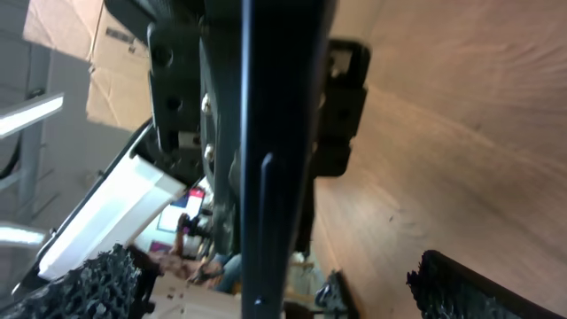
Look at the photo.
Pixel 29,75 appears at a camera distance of 103.7 in.
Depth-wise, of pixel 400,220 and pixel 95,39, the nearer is pixel 400,220.
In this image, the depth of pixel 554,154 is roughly 11.9 in.
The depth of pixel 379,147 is 23.7 in.
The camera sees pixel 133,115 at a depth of 29.4 in.
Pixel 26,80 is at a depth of 103.2 in.
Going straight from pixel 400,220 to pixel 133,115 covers 26.7 in.
